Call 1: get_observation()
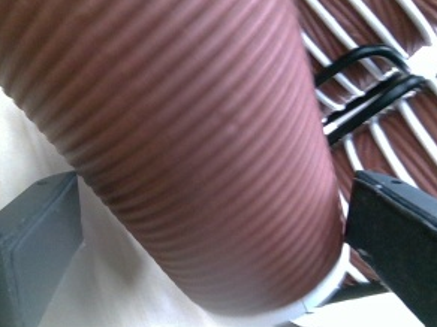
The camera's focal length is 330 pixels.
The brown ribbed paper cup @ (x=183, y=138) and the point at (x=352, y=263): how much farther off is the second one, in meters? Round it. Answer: approx. 0.09 m
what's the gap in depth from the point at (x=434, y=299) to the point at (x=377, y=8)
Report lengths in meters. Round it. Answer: approx. 0.10 m
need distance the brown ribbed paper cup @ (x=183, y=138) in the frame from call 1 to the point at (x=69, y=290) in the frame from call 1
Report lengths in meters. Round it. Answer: approx. 0.09 m
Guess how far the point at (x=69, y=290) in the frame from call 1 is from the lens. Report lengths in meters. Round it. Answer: approx. 0.12 m
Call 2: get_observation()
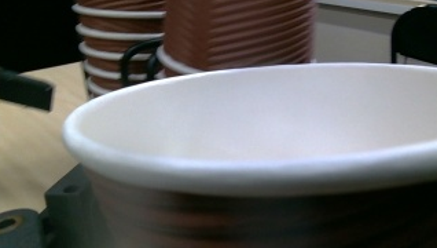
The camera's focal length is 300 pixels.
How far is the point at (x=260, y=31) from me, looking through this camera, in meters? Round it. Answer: approx. 0.13 m
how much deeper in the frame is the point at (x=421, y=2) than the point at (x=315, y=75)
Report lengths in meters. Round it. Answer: approx. 1.17 m
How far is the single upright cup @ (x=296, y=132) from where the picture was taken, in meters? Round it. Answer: approx. 0.12 m
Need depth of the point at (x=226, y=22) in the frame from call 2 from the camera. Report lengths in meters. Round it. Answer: approx. 0.13 m
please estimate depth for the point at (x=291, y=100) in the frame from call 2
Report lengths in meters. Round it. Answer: approx. 0.12 m
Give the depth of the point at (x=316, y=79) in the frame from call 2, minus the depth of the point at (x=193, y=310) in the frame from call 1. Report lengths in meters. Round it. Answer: -0.05 m
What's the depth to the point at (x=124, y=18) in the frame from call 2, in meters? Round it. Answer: approx. 0.20 m
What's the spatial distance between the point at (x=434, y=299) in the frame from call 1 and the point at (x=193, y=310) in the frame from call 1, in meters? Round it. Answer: approx. 0.11 m
